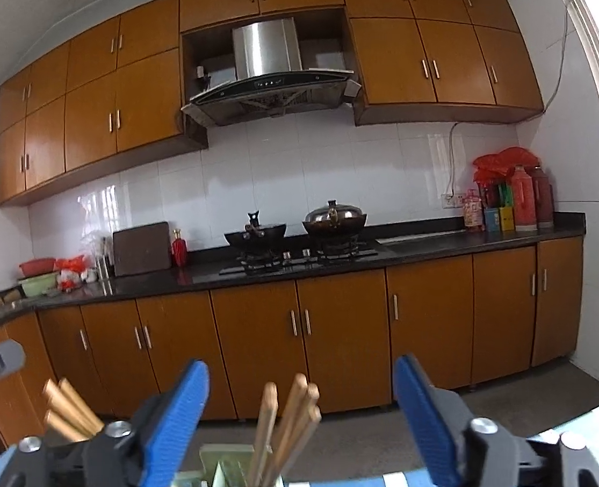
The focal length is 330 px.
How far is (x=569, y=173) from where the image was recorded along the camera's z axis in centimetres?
137.9

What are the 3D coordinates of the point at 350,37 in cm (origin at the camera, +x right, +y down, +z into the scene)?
(26.8, -111.4, 152.8)

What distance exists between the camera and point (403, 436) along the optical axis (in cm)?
123.6

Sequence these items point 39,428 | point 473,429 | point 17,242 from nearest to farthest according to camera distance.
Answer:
point 473,429 → point 39,428 → point 17,242

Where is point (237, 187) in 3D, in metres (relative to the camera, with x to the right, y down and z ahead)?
(-0.369, -0.340, 1.954)

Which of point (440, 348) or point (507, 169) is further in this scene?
point (507, 169)

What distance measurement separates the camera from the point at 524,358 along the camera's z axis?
1.38 meters

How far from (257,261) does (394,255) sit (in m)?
0.65

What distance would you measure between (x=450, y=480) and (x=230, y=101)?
1.71 m

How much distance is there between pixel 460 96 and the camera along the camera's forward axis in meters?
1.50

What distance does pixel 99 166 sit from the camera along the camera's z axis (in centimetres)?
169.6

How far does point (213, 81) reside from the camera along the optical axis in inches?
74.68

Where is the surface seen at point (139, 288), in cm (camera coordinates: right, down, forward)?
(-79.8, 20.9, 150.8)

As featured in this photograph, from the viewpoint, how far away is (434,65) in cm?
148.6

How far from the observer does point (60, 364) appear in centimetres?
148.7

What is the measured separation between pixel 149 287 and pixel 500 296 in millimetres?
1680

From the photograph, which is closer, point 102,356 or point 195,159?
point 102,356

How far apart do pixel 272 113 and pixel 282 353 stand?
51.47 inches

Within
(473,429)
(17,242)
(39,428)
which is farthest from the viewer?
(17,242)

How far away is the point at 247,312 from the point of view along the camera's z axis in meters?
1.41

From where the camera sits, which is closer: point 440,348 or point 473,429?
point 473,429

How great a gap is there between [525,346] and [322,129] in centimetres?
167.7

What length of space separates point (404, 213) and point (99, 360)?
1.94 meters
